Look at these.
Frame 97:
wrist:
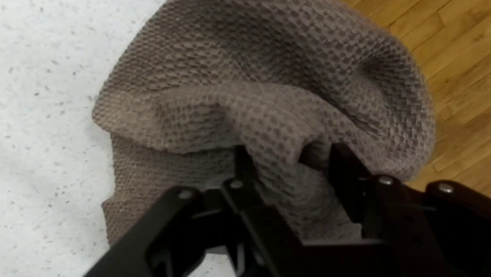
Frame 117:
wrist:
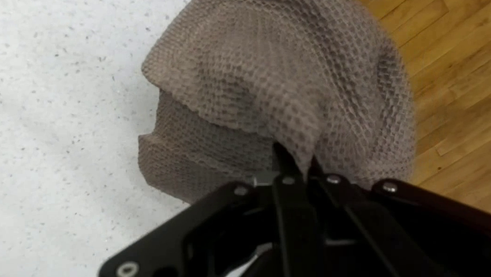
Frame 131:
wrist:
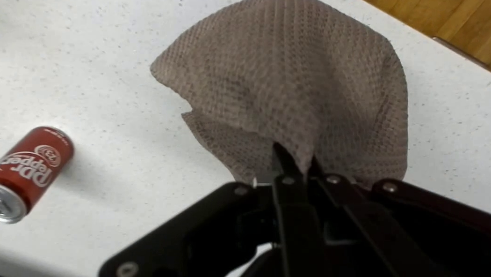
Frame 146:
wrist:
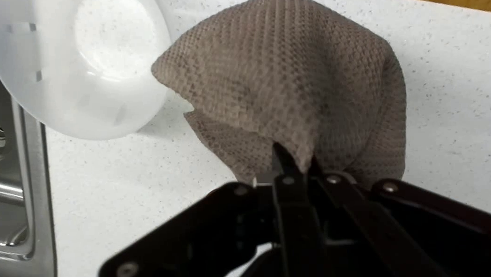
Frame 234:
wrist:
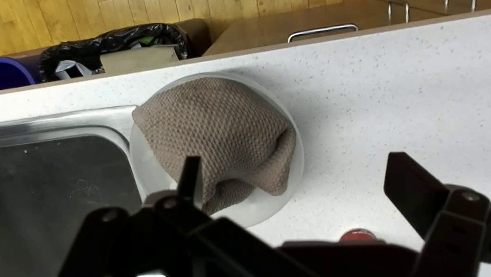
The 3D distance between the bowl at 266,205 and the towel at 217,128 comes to 14.6 cm.
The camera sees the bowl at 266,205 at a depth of 44.2 cm.
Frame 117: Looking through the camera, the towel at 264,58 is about 15.7 cm away.
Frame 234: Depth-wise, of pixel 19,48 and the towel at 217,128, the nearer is the towel at 217,128.
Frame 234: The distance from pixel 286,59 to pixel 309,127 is 9.4 cm.
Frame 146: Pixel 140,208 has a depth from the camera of 50.9 cm.
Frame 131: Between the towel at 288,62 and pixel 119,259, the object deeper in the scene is the towel at 288,62.
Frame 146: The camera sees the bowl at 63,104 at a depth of 39.4 cm.
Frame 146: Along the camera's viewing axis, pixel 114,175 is 48.9 cm out.
